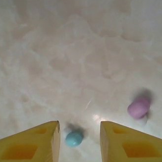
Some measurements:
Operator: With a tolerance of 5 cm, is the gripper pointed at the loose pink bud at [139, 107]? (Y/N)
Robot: N
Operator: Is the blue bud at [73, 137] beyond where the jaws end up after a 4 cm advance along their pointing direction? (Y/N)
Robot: Y
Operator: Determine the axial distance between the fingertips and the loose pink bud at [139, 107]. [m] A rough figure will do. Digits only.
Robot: 0.07
